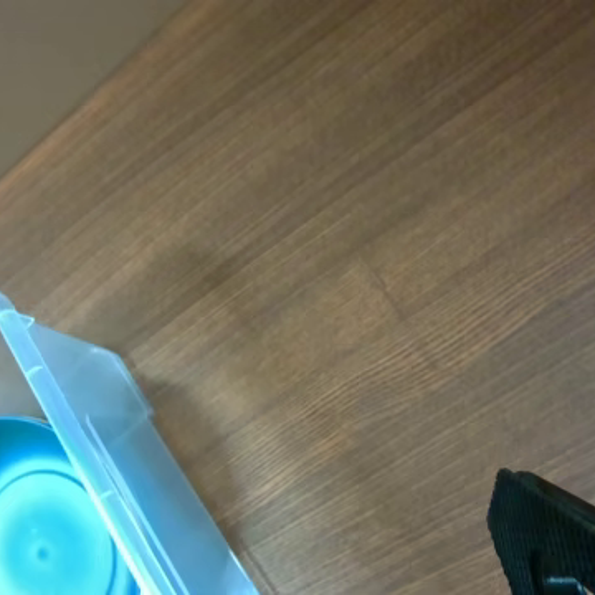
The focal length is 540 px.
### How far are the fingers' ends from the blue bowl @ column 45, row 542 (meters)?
Around 0.349 meters.

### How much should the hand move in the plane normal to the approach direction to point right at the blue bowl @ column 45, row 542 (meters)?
0.146 meters to the left, then 0.247 meters down.

